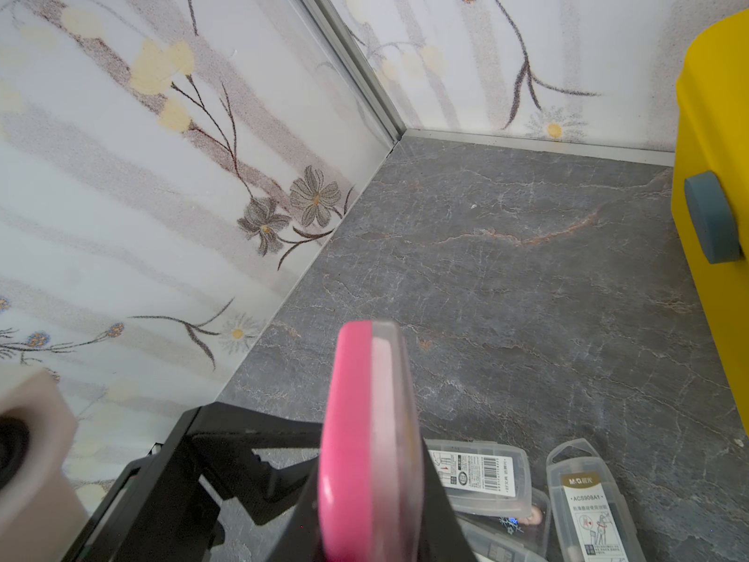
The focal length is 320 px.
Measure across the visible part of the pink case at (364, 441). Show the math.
True size ≈ 2.1 cm
Opposite edges: (322, 441), (421, 441)
Size in the image = 421 - 322 = 99 px
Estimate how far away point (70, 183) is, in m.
0.416
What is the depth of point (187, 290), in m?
0.545
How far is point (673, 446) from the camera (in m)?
0.222
